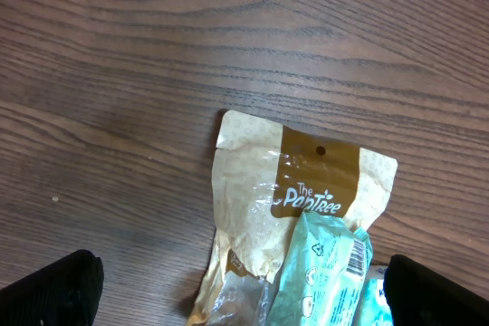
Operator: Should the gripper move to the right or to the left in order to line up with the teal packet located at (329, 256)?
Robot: Right
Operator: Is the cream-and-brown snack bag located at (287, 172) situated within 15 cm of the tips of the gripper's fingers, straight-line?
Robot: Yes
